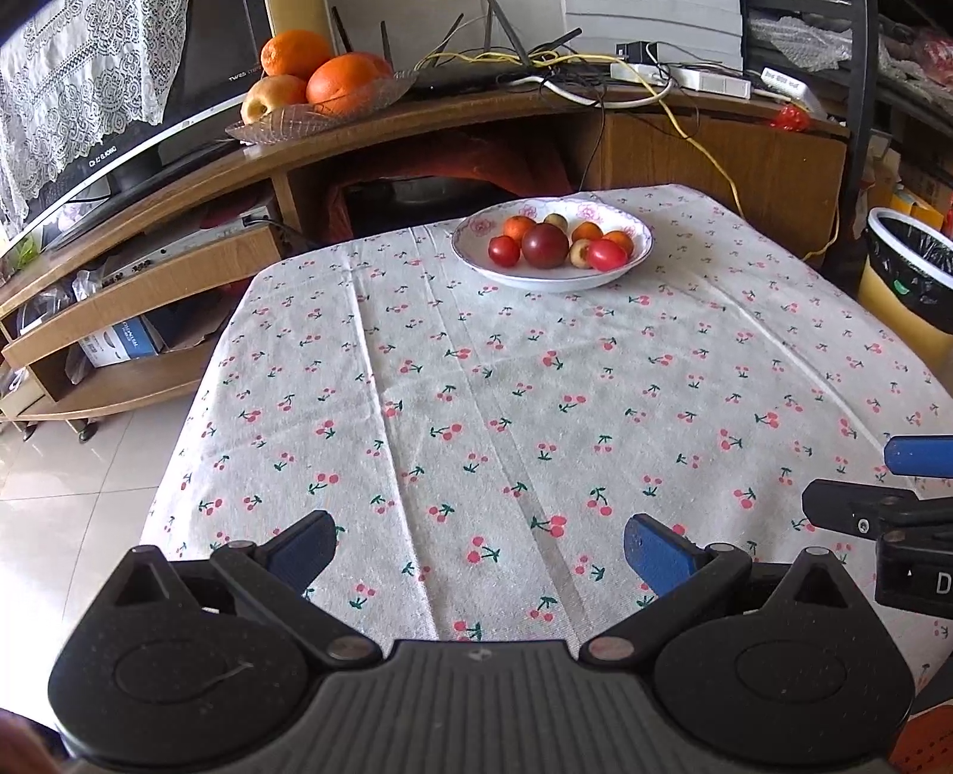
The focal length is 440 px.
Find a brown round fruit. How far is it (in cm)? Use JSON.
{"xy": [544, 243], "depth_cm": 35.3}
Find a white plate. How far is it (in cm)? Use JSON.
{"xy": [475, 232], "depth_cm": 40.4}
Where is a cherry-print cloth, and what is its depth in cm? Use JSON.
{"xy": [481, 436], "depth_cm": 25.7}
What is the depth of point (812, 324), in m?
0.293
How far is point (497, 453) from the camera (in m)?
0.246
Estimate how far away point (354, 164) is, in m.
0.527
